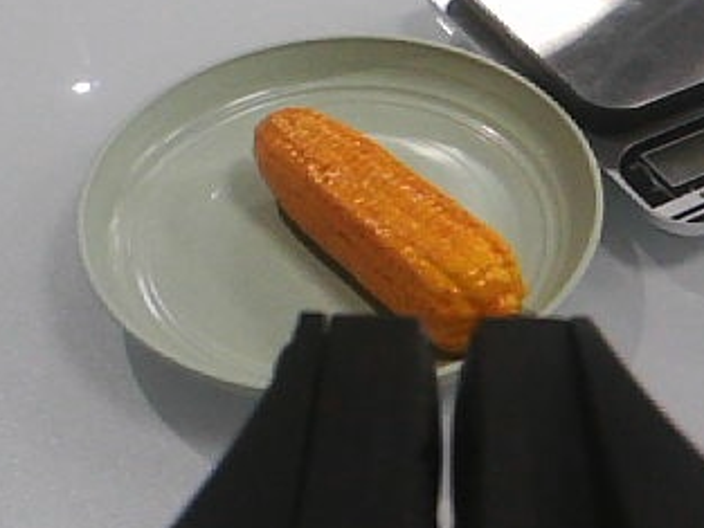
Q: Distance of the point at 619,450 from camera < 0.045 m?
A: no
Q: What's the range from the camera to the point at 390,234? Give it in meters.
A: Looks like 0.382 m.
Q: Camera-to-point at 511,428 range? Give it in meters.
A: Roughly 0.097 m from the viewpoint.
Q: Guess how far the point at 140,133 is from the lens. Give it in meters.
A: Looks like 0.458 m.
